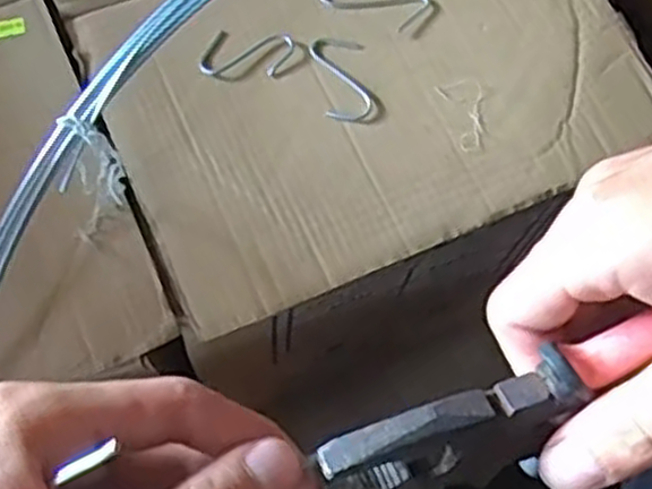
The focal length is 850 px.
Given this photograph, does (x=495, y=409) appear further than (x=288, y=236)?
No

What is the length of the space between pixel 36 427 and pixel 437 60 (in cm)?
45.3

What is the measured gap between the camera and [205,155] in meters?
0.560

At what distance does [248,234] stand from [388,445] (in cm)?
32.9

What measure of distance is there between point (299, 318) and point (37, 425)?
494 millimetres

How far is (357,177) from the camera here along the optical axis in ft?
1.831

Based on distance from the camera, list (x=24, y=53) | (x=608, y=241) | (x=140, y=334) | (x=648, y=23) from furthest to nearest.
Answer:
(x=648, y=23) > (x=24, y=53) > (x=140, y=334) > (x=608, y=241)

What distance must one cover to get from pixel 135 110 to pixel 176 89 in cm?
3.1

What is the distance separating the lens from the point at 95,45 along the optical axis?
0.589 m

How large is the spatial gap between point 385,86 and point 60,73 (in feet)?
0.728

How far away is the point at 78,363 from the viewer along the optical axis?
1.656 feet

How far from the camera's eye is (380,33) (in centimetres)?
60.1

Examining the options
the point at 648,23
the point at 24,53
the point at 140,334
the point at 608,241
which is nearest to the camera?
the point at 608,241

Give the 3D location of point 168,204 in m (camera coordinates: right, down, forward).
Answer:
(-0.102, -0.026, 0.547)

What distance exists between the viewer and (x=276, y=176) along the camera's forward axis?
1.824 feet

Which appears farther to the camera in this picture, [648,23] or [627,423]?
[648,23]

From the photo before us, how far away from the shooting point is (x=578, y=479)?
23.1 cm

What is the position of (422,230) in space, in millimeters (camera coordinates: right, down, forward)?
(62, -9, 544)

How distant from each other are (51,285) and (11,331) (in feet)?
0.117

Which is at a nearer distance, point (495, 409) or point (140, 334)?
point (495, 409)

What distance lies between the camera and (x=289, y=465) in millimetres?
225

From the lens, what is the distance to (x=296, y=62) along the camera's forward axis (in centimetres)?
58.9

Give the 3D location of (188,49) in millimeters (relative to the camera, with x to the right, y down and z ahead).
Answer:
(-95, -135, 586)
